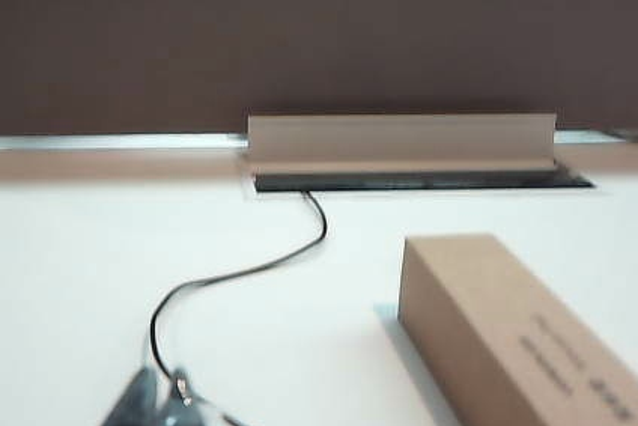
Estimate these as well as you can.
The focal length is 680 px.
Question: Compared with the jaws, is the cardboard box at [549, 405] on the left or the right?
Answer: right

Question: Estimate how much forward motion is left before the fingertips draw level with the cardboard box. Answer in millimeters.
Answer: 158

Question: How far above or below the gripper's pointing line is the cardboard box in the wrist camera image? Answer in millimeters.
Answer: 198 down

